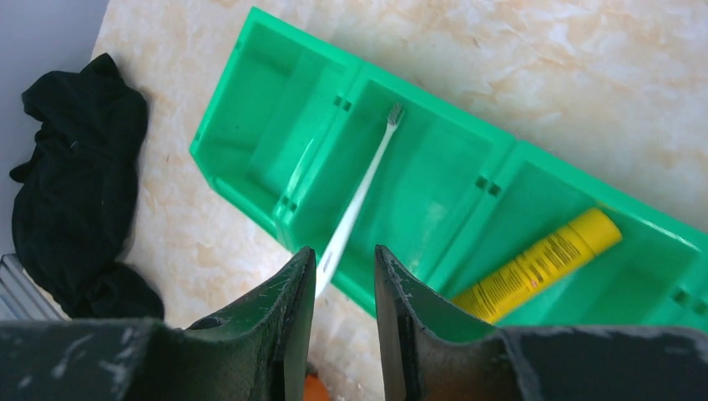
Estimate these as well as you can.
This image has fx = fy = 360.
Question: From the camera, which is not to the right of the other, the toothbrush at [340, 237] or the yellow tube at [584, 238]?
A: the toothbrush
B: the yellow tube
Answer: A: the toothbrush

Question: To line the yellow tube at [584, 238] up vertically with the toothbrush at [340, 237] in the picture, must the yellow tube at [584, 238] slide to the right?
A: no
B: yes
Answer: A: no

